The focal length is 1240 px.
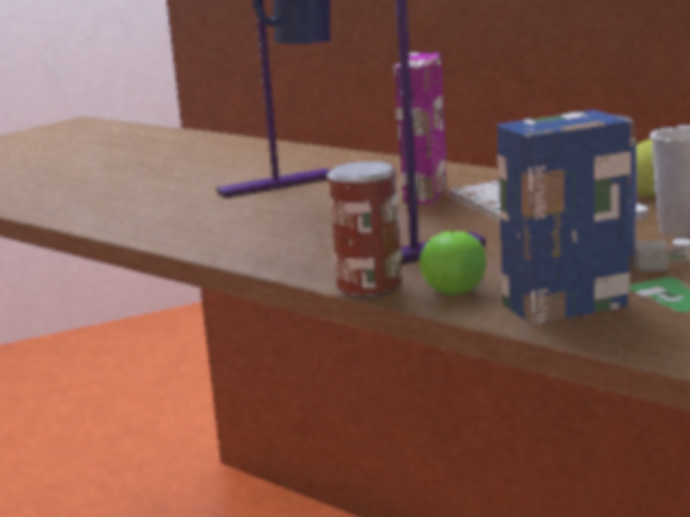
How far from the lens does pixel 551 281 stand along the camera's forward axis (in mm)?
1100

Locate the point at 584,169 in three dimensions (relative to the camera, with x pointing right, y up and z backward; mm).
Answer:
(209, 78, -1082)

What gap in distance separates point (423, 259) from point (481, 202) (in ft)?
1.03

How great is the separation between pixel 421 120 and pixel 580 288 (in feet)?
1.47

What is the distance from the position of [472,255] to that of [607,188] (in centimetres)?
14.7

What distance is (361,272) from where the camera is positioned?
1199 mm

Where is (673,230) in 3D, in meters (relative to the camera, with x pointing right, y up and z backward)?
(0.351, 0.029, -1.326)

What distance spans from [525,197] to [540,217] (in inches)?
0.87

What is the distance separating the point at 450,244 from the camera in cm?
117.5

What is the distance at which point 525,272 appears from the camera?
110.1cm

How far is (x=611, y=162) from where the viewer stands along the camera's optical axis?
3.572 ft

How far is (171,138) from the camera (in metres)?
2.04

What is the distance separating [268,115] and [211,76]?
787mm

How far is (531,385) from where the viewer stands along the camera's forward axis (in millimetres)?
2045

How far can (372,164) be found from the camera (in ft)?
3.99

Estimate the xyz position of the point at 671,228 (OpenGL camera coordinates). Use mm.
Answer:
(349, 32, -1327)

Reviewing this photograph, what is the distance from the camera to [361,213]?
118.0cm
